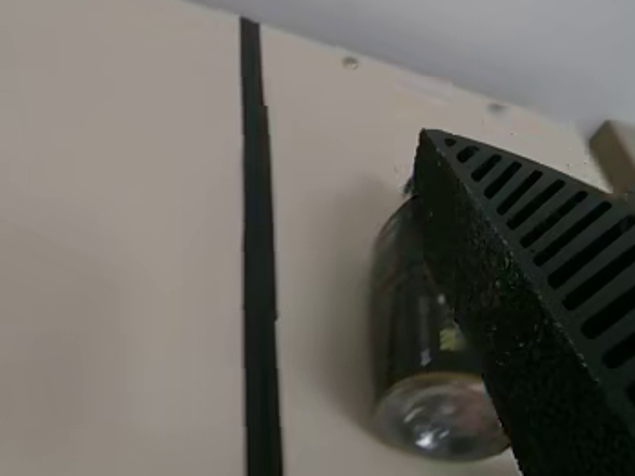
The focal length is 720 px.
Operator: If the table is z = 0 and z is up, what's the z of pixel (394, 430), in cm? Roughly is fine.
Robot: Approximately 2 cm.
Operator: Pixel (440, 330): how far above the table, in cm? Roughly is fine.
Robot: Approximately 7 cm.
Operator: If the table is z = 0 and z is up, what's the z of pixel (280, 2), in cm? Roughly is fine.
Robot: Approximately 0 cm.
